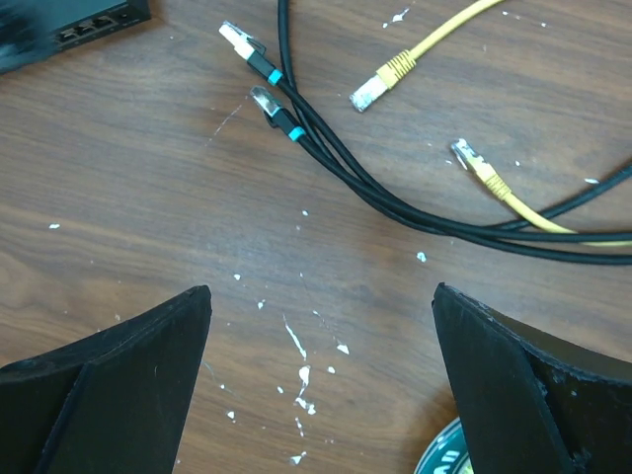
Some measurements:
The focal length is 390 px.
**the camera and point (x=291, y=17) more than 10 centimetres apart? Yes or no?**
yes

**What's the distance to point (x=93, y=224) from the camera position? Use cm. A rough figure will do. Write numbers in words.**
twenty-nine centimetres

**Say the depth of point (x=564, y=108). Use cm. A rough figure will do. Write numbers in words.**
twenty-three centimetres

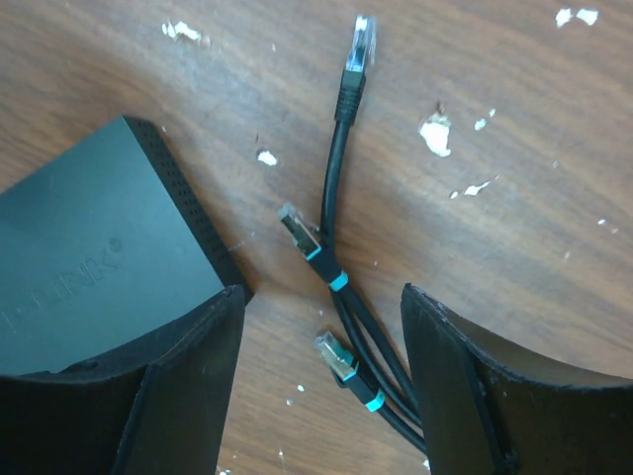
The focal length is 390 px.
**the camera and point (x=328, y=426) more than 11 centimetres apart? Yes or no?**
yes

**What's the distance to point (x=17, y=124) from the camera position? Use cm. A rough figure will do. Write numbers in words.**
nineteen centimetres

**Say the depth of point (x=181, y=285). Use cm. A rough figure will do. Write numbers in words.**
seventeen centimetres

